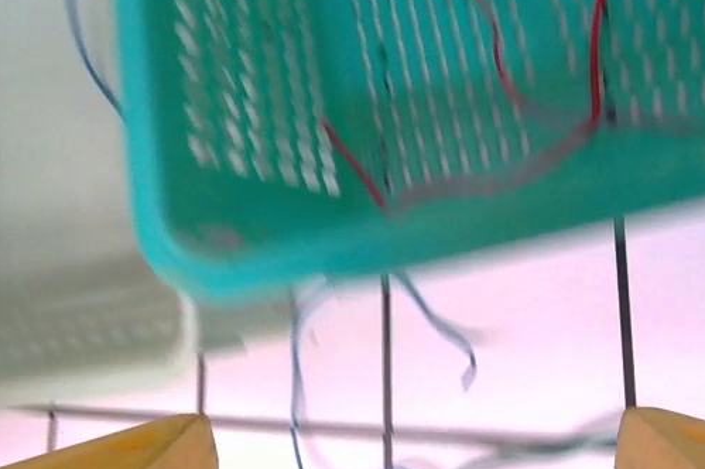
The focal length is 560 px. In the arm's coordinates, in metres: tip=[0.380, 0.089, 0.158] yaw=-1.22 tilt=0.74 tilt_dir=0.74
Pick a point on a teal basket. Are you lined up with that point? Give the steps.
Teal basket: pixel (279, 10)
Going straight down, the gripper lands at: (529, 387)
Offset right in the image ≈ -0.092 m
Offset up in the image ≈ 0.164 m
Image right, in the arm's axes = (cos(yaw), sin(yaw)) = (cos(-1.22), sin(-1.22)) = (0.344, -0.939)
Image up, in the arm's axes = (-sin(yaw), cos(yaw)) = (0.939, 0.344)
Move = offset right * image right + offset up * image up = -0.092 * (0.344, -0.939) + 0.164 * (0.939, 0.344) = (0.122, 0.143) m
Goal = tip + move = (0.380, 0.089) + (0.122, 0.143) = (0.502, 0.232) m
Distance to move = sqrt(0.122^2 + 0.143^2) = 0.188 m
Lined up (within 0.02 m)? 0.188 >= 0.02, so no
